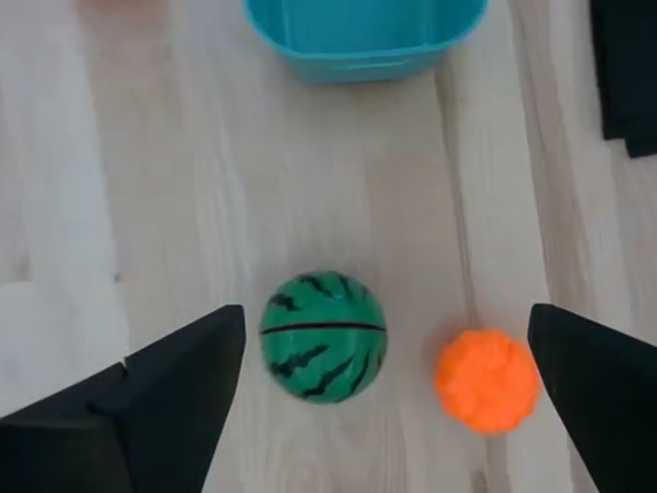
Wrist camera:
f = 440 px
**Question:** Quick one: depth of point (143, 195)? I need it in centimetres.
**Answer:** roughly 24.4 cm

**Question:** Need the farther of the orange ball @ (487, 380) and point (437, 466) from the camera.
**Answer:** point (437, 466)

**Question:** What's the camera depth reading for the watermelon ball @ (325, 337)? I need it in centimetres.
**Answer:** roughly 18.8 cm

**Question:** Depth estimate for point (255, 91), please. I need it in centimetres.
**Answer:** roughly 24.3 cm

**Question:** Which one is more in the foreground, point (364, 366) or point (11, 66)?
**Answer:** point (364, 366)

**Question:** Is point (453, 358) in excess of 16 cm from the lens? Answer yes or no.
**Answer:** yes

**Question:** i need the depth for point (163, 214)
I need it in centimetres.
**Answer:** roughly 24.4 cm

